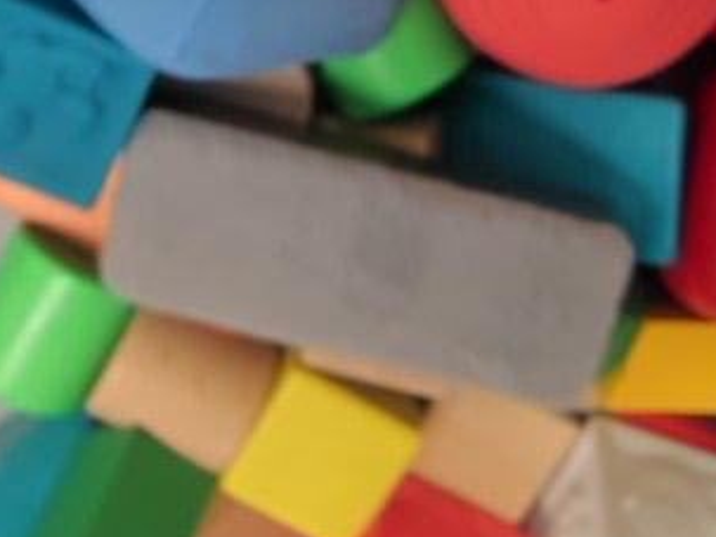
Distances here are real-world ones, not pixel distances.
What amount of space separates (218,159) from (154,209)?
0.066ft

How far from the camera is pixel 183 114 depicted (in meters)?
0.297

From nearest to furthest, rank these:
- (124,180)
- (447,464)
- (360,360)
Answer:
(124,180) → (360,360) → (447,464)

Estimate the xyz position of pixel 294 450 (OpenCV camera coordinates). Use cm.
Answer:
(-1.8, 5.1, 35.6)

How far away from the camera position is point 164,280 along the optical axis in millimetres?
306

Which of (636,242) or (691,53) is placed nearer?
(636,242)

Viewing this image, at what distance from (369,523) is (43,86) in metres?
0.162

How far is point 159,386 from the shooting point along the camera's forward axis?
1.159ft

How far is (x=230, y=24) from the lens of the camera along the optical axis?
10.17 inches

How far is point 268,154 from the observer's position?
29.5 centimetres

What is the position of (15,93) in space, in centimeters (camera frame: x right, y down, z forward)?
(-7.8, -4.0, 28.7)

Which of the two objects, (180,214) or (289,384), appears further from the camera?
(289,384)

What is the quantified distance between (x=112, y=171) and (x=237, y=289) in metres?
0.052

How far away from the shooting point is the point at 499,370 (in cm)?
30.9

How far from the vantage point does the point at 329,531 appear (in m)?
0.363

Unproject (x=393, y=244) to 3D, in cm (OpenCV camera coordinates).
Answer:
(0.8, -0.6, 30.0)

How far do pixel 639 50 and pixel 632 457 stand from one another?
134 mm

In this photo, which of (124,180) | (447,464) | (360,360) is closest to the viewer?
(124,180)

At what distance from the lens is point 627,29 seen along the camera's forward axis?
0.933 feet

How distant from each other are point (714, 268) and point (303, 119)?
0.110 m

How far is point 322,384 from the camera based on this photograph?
34.9 centimetres

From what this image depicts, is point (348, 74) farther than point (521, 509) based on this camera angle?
No

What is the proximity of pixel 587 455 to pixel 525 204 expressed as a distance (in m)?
0.110
